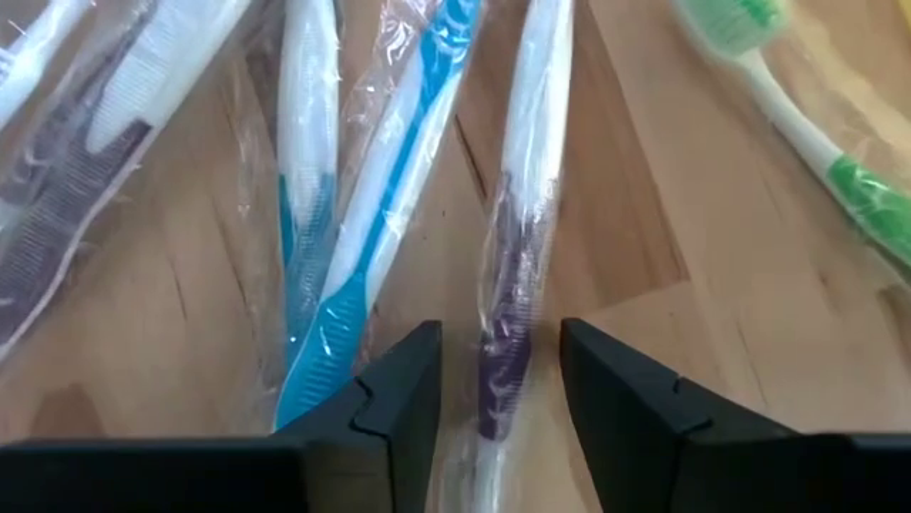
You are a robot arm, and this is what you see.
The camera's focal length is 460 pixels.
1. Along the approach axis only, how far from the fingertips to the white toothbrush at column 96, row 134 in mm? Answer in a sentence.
That'd be 6 millimetres.
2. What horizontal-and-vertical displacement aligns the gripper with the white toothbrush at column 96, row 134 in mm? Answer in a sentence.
91 millimetres to the left and 46 millimetres up should do it.
